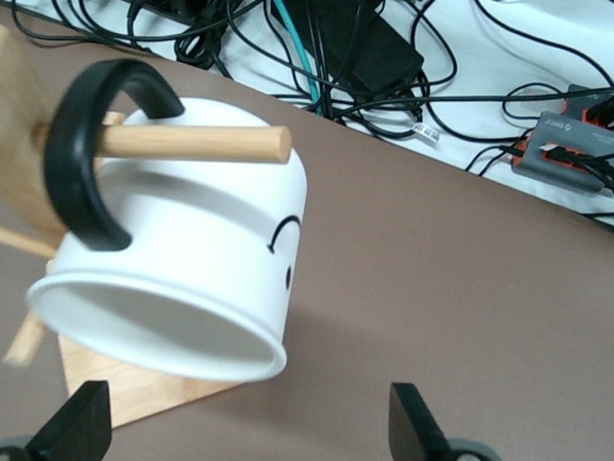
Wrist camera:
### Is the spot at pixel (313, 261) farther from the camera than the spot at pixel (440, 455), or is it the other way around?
The spot at pixel (313, 261)

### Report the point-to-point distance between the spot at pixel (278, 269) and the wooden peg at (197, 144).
Around 60 mm

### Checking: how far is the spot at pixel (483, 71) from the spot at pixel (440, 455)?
Around 565 mm

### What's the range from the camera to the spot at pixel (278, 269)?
Around 167 mm

